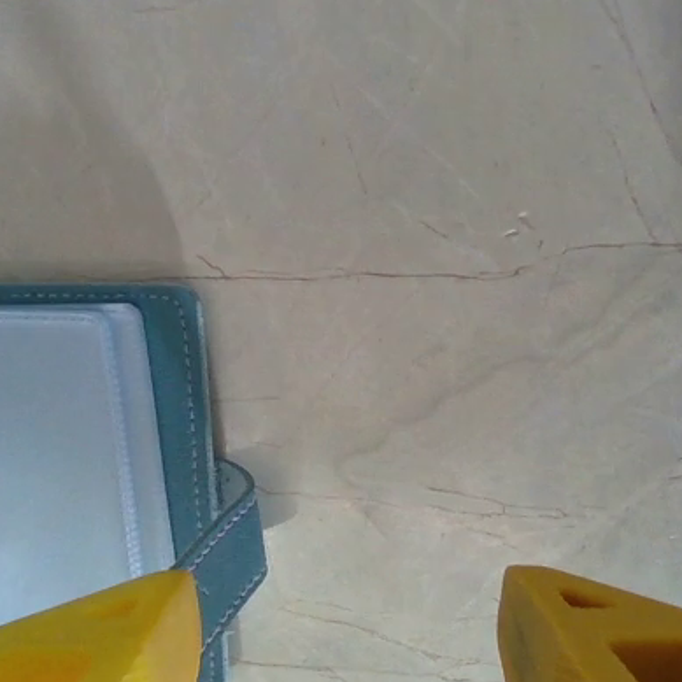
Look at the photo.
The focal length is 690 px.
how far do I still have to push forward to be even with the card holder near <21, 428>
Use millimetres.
about 60 millimeters

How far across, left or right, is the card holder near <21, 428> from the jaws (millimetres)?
left: 71 millimeters

